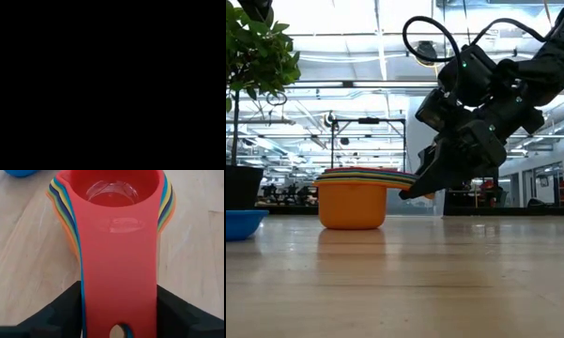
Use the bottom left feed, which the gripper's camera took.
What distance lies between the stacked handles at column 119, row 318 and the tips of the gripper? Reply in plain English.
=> Distance from the fingertips to the stacked handles at column 119, row 318: 0.032 m.
